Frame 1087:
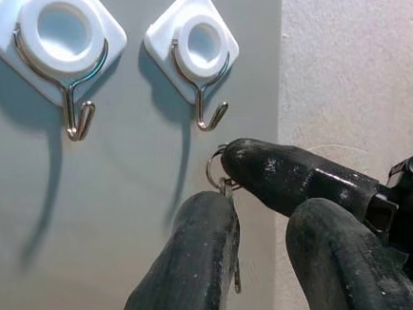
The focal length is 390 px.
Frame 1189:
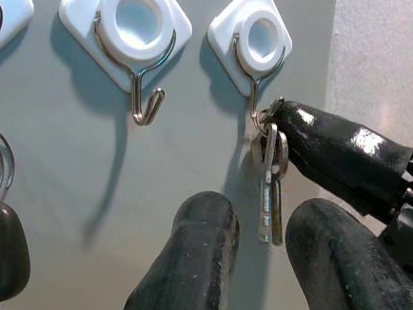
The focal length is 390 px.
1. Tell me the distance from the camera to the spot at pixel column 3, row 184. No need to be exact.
5 inches
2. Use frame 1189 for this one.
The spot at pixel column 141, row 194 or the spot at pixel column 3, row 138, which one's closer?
the spot at pixel column 3, row 138
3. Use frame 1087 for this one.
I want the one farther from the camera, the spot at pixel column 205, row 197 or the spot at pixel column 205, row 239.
the spot at pixel column 205, row 197
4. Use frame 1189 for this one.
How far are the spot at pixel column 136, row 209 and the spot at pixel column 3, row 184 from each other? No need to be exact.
2 inches
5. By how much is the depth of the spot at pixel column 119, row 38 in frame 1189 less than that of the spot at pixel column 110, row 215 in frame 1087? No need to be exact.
1 inch
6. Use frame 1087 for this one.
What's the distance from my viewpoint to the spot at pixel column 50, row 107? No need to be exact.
6 inches
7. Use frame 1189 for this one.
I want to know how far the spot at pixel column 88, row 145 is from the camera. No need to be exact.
6 inches
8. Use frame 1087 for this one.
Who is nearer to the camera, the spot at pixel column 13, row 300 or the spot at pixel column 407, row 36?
the spot at pixel column 13, row 300
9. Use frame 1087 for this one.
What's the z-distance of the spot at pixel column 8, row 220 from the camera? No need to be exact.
6 inches
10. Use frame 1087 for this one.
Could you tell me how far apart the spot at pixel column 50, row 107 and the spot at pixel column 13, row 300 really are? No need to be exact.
3 inches
